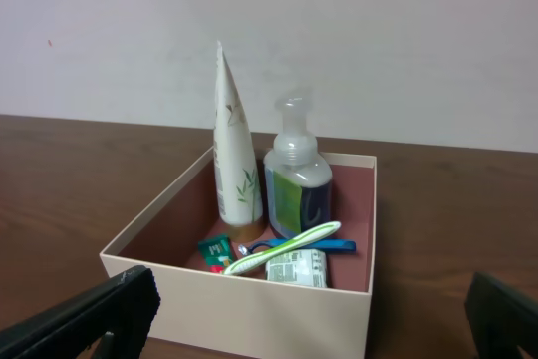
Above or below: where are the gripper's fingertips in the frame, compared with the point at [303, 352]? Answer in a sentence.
The gripper's fingertips appear above the point at [303, 352] in the frame.
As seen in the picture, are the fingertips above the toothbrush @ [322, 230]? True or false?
False.
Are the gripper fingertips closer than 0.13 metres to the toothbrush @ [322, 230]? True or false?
False
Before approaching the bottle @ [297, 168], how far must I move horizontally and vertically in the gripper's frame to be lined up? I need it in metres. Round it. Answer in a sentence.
Move the gripper 0.01 metres to the left and 0.04 metres down.
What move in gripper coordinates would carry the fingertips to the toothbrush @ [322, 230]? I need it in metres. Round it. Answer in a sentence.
It's 0.01 metres to the right, 0.10 metres down and 0.19 metres forward.
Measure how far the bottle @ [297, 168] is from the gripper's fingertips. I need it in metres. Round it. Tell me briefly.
That's about 0.21 metres.
